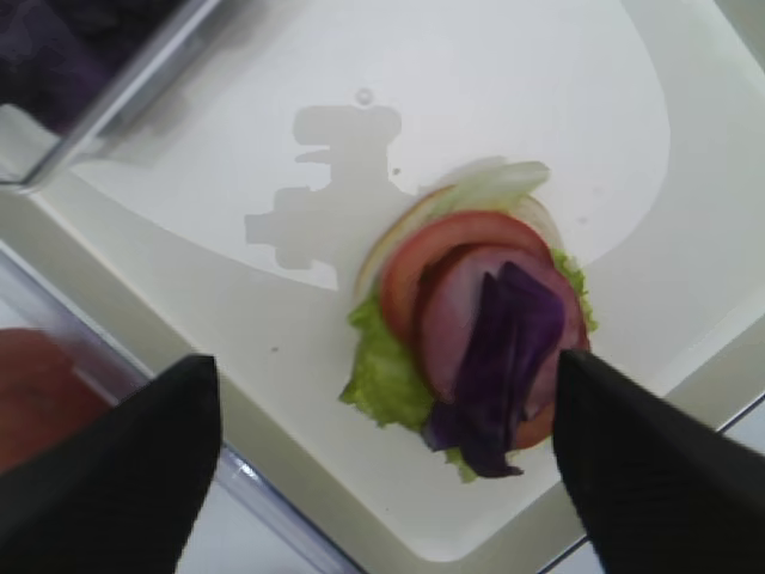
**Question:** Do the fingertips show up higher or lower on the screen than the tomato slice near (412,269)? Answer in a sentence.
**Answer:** In the picture, the fingertips appear lower than the tomato slice near (412,269).

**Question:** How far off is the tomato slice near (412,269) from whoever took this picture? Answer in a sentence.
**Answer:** The distance from the camera to the tomato slice near (412,269) is 0.195 m.

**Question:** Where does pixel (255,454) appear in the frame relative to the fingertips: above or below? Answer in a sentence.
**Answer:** Pixel (255,454) appears below the fingertips in the frame.

